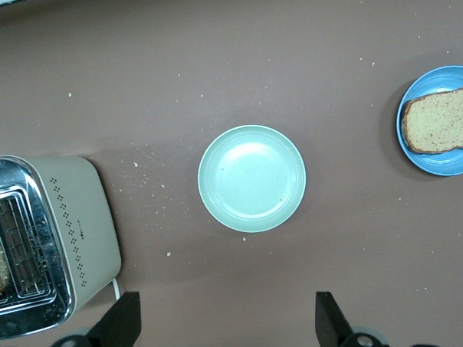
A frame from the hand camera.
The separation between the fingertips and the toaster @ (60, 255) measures three hundred thirty-nine millimetres.
